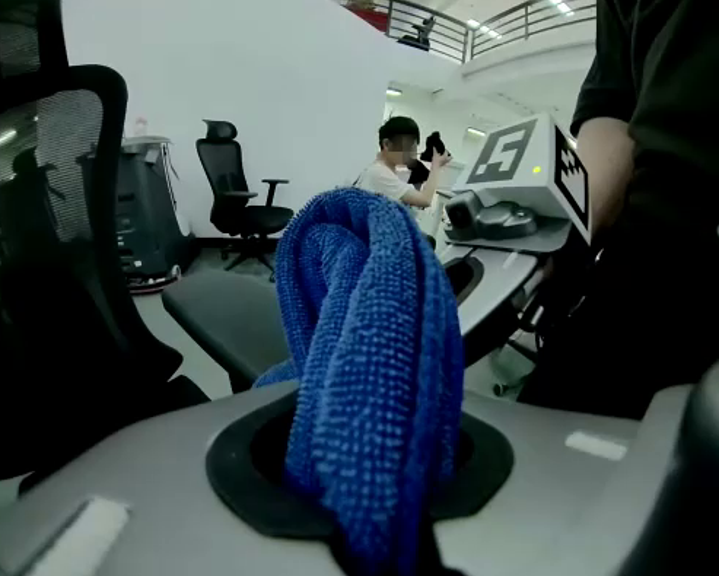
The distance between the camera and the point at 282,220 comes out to 5.0 feet.
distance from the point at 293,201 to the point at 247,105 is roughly 3.0 feet
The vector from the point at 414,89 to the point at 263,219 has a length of 14.7 feet.
